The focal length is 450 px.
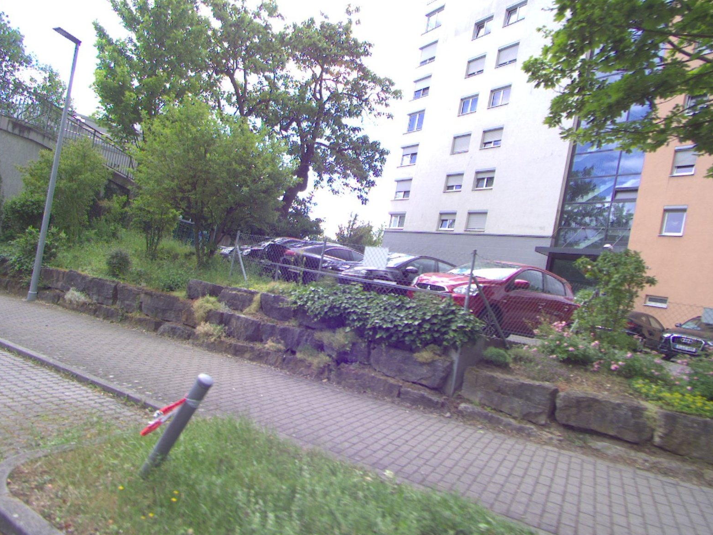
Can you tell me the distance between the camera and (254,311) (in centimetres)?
768

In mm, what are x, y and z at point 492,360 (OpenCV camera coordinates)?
(1756, 1154, 5938)

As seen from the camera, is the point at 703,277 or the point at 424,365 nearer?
the point at 424,365

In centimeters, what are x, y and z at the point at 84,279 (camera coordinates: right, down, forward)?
(-628, 27, 1009)

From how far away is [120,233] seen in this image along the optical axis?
1592 centimetres

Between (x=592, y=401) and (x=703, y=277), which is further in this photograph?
(x=703, y=277)

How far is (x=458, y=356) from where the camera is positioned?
5870 mm

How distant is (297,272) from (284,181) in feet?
10.6

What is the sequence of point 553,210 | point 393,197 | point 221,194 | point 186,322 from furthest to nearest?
point 393,197, point 553,210, point 221,194, point 186,322

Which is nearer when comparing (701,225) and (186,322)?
(186,322)

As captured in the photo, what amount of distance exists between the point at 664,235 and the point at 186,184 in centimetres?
2150

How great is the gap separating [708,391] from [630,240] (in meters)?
20.3

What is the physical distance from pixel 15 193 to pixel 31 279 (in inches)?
297

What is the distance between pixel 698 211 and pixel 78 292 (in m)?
24.3

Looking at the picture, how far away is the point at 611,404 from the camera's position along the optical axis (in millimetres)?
4938

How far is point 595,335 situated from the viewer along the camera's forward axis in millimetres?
6680

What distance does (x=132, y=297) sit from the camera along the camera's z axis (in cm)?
911

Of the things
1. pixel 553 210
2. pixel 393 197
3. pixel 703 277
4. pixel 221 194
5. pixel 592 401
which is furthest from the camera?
pixel 393 197

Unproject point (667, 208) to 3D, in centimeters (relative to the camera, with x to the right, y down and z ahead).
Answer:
(1444, -260, 2205)

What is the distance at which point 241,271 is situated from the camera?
10.7m

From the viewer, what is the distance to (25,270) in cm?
1121

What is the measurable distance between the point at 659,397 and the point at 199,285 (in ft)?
23.8

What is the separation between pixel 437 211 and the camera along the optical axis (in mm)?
33836
